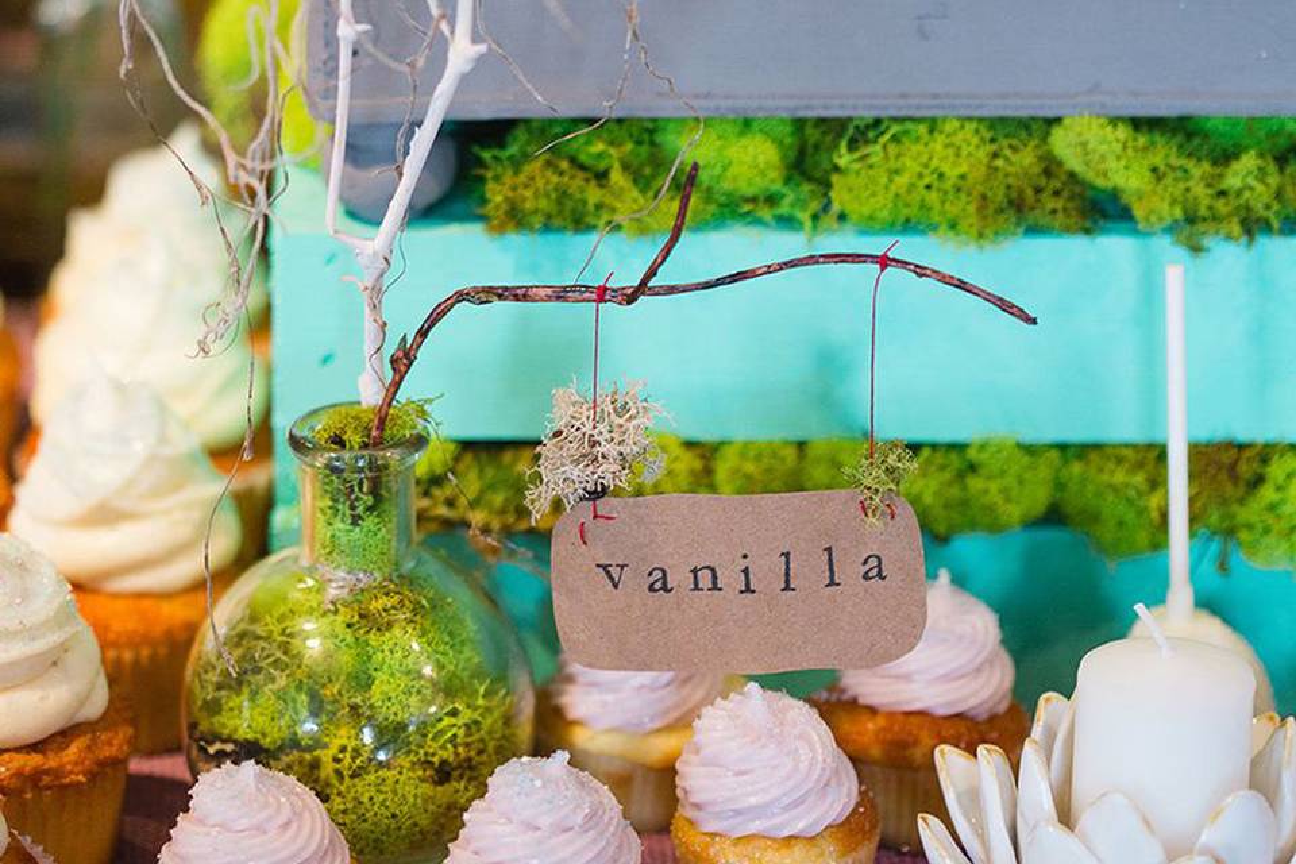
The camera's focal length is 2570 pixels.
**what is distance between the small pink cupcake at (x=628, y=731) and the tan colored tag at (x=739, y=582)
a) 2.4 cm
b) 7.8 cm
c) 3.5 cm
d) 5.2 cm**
b

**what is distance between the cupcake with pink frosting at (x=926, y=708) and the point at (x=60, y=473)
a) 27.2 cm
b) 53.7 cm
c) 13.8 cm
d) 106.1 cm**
a

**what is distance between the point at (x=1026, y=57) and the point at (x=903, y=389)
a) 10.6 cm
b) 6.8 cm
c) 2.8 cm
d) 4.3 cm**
a

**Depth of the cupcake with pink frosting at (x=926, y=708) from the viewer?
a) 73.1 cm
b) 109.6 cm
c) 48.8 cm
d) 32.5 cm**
a

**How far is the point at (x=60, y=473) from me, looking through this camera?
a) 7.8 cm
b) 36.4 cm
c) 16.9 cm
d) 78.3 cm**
d

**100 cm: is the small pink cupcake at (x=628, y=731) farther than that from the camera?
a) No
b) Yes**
a

